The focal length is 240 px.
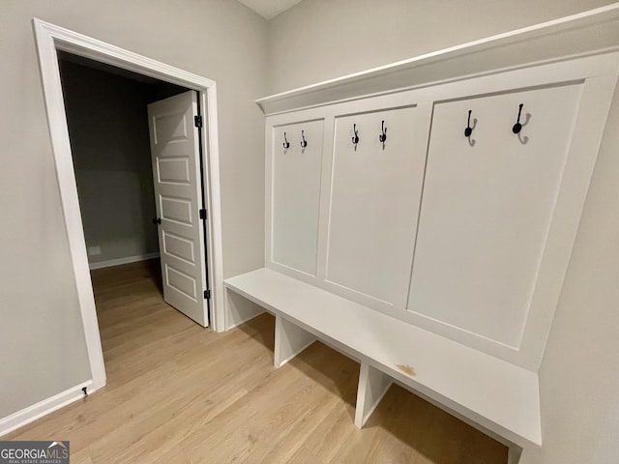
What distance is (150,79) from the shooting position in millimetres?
3066

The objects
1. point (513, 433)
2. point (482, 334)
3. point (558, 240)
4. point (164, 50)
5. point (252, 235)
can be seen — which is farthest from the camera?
point (252, 235)

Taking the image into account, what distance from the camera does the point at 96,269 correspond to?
357 centimetres

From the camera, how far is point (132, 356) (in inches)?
75.2

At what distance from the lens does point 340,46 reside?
1.71 meters

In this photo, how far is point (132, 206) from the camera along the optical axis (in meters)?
3.92

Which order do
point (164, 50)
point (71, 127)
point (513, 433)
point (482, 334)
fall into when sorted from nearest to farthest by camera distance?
point (513, 433), point (482, 334), point (164, 50), point (71, 127)

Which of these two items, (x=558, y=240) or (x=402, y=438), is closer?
(x=558, y=240)

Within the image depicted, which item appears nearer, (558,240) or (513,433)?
(513,433)

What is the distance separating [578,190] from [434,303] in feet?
2.78

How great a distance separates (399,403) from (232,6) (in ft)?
10.2

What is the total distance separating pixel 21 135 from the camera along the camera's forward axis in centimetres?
118

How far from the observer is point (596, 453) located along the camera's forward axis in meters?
0.51

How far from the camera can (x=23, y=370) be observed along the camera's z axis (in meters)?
1.33

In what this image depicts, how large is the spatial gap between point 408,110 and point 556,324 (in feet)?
4.25

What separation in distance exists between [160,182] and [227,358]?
5.79 ft

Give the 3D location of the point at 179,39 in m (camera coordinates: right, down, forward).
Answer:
(-0.87, -1.29, 1.63)

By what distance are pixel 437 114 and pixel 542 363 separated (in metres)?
1.36

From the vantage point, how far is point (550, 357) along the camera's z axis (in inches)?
41.1

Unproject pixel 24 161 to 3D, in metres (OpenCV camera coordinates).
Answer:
(-1.41, -0.35, 1.21)

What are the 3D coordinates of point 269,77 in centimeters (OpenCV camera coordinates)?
(-37, -141, 221)

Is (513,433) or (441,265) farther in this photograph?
(441,265)

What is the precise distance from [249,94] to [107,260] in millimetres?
3436
